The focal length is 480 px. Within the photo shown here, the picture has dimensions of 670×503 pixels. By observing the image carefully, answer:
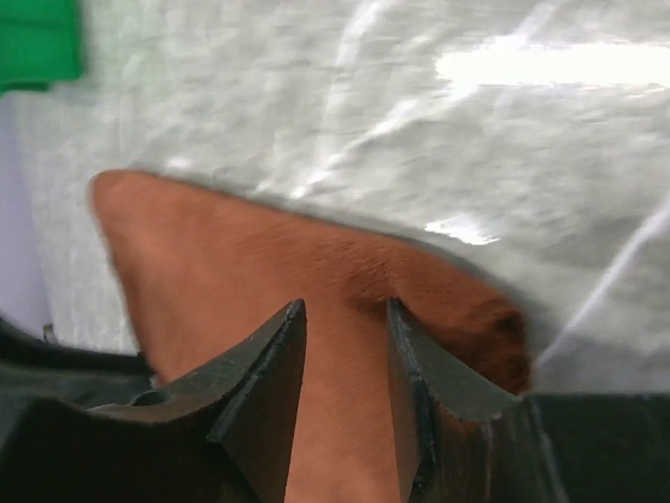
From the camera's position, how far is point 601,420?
0.032 meters

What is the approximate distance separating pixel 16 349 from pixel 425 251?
0.308 meters

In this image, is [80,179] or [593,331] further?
[80,179]

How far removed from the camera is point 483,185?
0.426ft

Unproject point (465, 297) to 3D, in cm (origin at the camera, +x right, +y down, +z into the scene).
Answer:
(3.7, 1.3, 13.3)

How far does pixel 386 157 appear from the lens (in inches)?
6.11

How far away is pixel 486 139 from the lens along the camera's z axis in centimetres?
12.7

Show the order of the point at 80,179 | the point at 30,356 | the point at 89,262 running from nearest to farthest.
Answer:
the point at 30,356, the point at 80,179, the point at 89,262

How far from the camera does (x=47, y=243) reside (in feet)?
1.981

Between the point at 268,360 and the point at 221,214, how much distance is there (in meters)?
0.141

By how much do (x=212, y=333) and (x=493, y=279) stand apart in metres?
0.173

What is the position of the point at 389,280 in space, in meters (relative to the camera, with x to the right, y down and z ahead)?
(0.018, 0.009, 0.155)

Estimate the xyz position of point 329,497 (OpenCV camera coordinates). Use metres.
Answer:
(-0.002, 0.106, 0.203)

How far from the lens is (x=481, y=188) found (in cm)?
13.1

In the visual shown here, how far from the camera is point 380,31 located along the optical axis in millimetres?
147

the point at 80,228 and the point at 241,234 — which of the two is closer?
the point at 241,234

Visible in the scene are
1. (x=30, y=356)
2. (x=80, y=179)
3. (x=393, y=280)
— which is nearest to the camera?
(x=393, y=280)

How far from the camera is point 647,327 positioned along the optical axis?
10.4cm

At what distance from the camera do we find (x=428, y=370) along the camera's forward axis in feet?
0.293

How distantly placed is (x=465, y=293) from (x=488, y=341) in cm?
1.5

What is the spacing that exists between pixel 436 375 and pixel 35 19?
1.250 ft

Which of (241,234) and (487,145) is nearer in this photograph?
(487,145)
